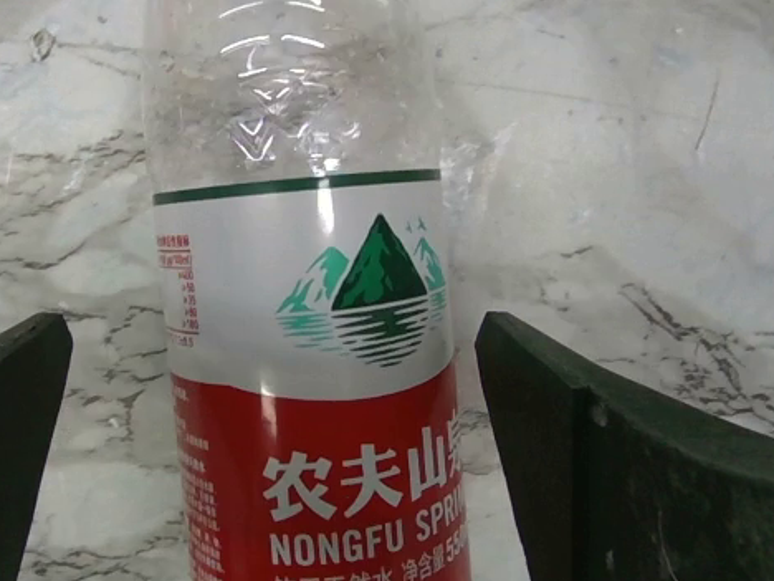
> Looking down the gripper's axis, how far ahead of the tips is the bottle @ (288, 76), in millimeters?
74 millimetres
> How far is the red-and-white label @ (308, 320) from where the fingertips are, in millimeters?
23 millimetres
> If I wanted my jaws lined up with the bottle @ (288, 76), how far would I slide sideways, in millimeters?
4 millimetres to the right
